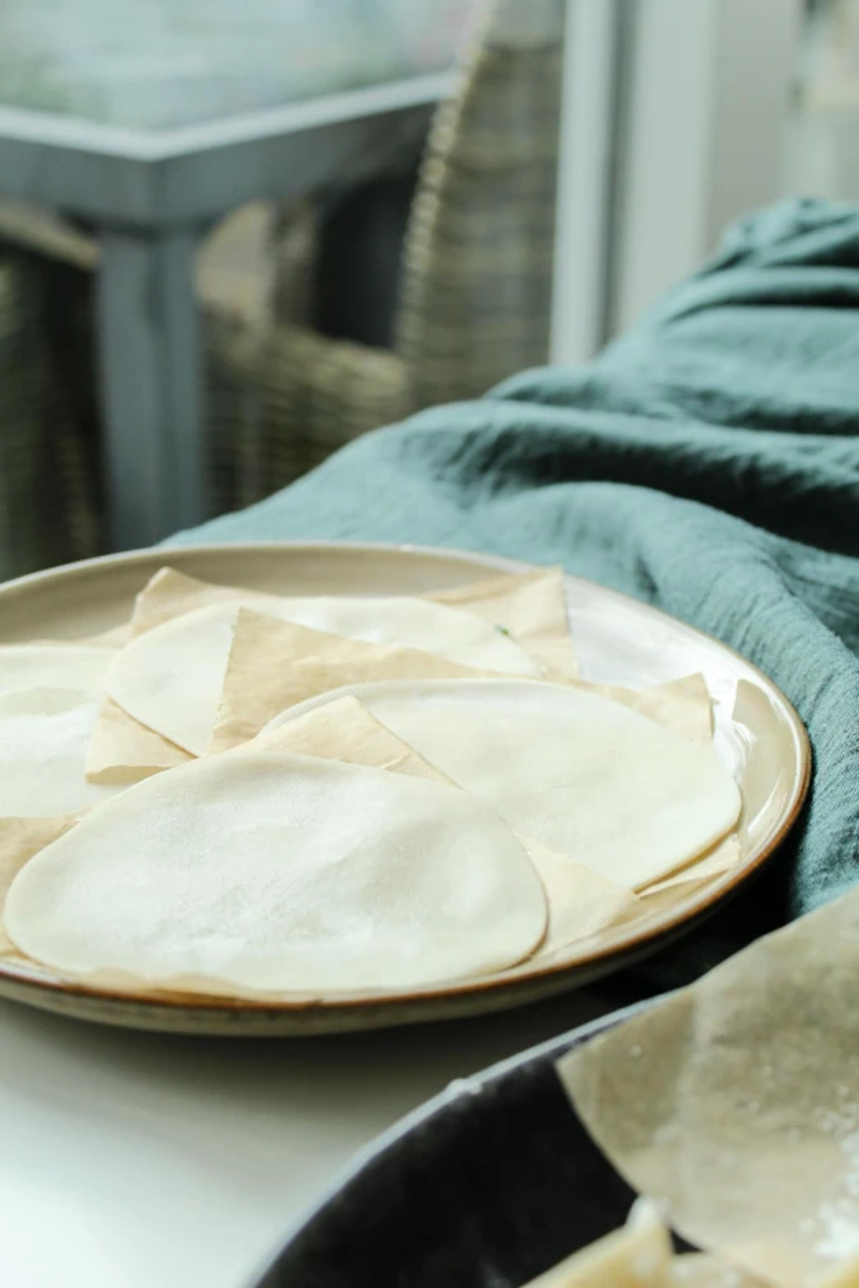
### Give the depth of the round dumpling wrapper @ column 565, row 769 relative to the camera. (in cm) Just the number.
46.6

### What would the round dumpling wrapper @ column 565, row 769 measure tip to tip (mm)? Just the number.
95

